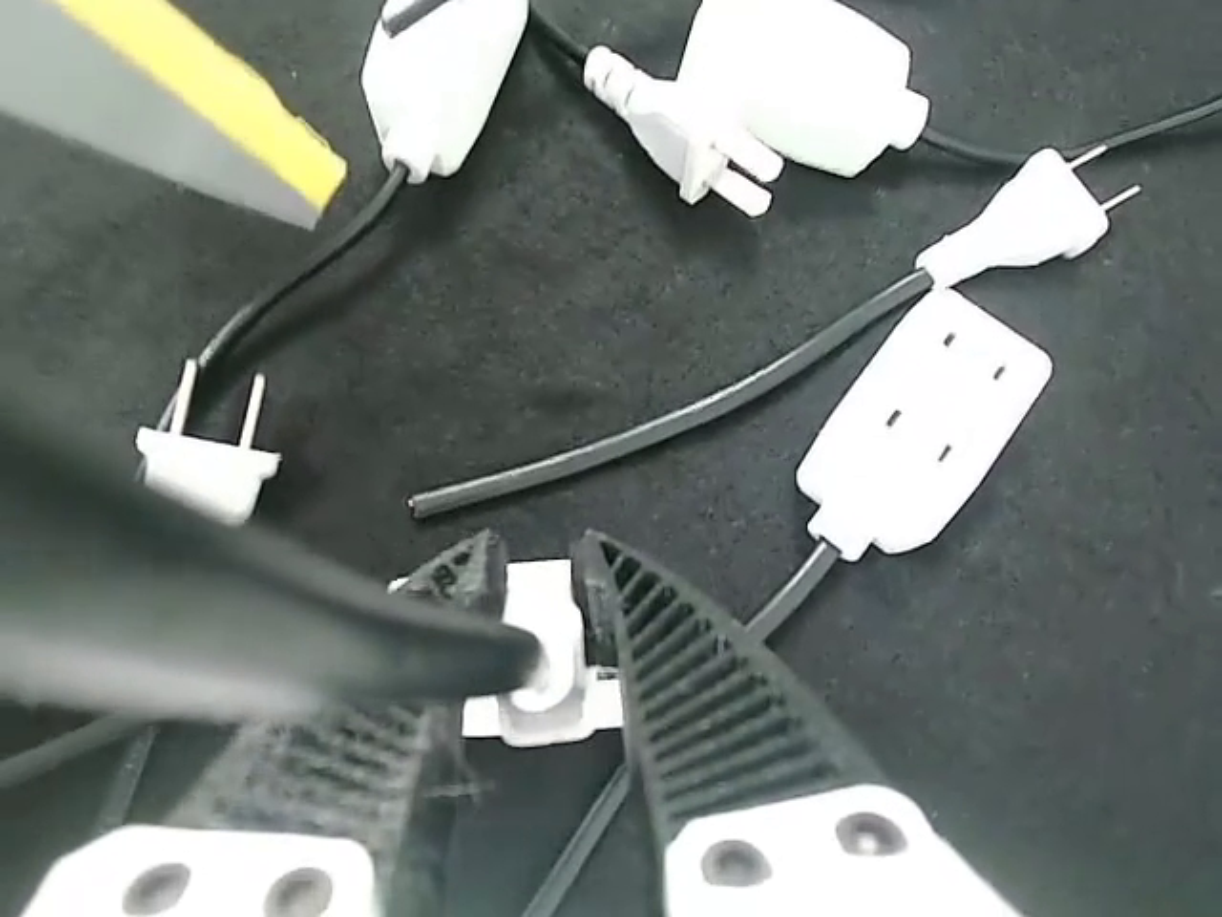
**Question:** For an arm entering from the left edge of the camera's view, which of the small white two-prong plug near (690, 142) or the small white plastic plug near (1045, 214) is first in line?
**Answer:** The small white two-prong plug

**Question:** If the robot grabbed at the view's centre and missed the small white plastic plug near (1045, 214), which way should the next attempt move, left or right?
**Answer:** Right

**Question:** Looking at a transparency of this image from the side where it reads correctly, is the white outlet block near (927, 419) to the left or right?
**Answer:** Right

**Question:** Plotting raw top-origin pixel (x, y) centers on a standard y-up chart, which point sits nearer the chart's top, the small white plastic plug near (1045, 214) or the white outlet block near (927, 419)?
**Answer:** The white outlet block

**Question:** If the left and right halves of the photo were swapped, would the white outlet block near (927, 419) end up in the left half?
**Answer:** Yes

